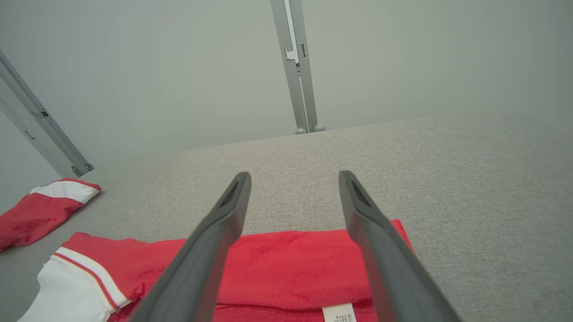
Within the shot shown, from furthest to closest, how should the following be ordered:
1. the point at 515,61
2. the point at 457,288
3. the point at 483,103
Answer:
the point at 483,103, the point at 515,61, the point at 457,288

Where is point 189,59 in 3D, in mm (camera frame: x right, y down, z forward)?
(-307, -320, 697)

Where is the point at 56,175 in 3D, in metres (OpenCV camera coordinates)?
(-0.900, 0.058, 0.829)

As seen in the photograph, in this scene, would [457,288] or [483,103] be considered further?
[483,103]

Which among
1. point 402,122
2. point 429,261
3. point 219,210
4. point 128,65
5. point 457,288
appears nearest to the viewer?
point 219,210

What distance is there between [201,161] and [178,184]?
0.243 feet

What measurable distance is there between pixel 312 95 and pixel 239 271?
614 mm

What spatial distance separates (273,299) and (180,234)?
169 millimetres

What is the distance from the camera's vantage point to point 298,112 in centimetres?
76.4

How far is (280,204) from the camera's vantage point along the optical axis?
0.301 m

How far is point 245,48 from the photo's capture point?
0.665 meters

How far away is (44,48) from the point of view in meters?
0.704

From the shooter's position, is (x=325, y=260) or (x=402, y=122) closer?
(x=325, y=260)

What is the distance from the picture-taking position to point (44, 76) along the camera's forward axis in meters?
0.760

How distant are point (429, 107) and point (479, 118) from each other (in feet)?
1.089

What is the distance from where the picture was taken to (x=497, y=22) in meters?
0.546

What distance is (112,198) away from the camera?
0.409 metres

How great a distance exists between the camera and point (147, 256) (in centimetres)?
25.2

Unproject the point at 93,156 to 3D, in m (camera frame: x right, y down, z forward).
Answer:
(-0.853, -0.016, 0.958)

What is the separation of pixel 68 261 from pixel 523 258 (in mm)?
492

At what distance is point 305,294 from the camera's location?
18.9cm

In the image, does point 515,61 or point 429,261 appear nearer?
point 429,261

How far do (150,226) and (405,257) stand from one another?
0.353m
